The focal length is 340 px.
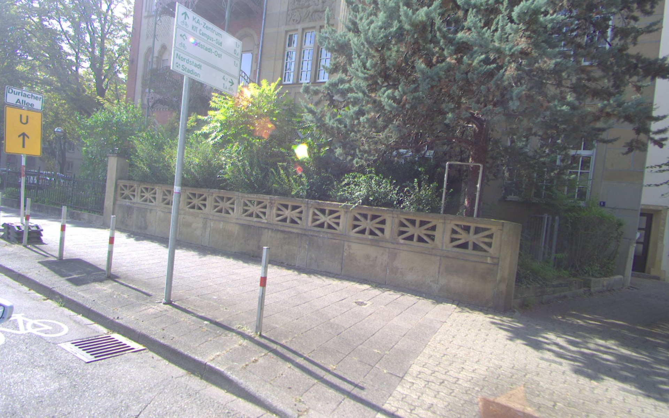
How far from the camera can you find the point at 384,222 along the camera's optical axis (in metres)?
7.00

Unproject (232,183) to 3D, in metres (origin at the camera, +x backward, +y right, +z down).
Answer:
(-8.82, -2.64, -0.86)

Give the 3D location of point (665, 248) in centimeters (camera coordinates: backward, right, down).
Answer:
(-1373, 1317, 116)

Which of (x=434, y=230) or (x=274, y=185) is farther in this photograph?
(x=274, y=185)

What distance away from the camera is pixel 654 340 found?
4.87 m

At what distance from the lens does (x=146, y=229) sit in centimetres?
936

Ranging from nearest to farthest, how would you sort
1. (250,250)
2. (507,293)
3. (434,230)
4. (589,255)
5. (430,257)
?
(507,293) → (430,257) → (434,230) → (250,250) → (589,255)

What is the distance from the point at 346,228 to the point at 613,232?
23.5 feet

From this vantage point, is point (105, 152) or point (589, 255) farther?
point (105, 152)

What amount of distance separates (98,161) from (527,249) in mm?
12525

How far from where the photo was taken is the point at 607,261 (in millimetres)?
9368

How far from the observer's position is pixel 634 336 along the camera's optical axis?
4.95 m

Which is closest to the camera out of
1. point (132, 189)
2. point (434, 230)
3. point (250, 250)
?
point (434, 230)

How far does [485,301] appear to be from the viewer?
5657 millimetres

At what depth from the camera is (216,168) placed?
28.7 feet

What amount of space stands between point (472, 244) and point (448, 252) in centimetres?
40

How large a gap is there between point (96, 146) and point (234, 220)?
20.1 ft

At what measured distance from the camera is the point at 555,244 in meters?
8.73

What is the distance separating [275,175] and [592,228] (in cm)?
786

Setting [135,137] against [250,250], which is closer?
[250,250]

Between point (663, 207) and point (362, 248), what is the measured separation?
14.6 m

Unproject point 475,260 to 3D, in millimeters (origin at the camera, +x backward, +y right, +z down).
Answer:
(-5752, 2332, 674)

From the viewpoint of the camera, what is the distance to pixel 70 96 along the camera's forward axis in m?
20.6
